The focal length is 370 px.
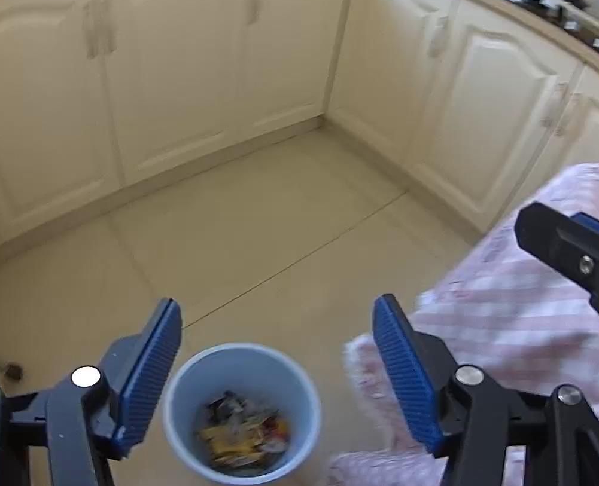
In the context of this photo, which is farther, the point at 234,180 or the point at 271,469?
the point at 234,180

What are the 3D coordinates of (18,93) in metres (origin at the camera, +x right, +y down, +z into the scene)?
(-0.636, -0.326, 0.601)

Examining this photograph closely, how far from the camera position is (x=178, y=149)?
108.7 cm

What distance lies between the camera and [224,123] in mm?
1143

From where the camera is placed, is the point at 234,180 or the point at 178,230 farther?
the point at 234,180

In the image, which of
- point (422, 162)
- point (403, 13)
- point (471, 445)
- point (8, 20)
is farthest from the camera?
point (422, 162)

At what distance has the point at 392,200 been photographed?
130.9cm

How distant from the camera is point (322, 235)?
1149mm

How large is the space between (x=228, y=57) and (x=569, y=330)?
1.041 m

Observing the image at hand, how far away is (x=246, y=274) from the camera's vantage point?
101.5 cm

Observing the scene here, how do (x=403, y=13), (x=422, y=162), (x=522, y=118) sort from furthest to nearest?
(x=422, y=162) → (x=403, y=13) → (x=522, y=118)

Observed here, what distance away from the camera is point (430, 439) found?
0.231 ft

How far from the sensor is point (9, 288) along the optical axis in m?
0.819

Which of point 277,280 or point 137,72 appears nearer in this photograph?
point 137,72

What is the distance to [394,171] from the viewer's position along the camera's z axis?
134.9 cm

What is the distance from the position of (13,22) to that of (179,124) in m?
0.592

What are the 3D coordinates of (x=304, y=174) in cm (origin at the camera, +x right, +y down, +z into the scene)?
(1.8, -24.9, 132.2)

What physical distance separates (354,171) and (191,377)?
1011 millimetres

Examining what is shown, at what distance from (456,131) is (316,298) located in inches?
26.68

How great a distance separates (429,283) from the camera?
109.5 cm

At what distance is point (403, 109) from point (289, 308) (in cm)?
76.6

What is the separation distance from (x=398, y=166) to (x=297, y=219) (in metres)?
0.450

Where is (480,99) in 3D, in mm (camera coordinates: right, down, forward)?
(547, -412, 942)
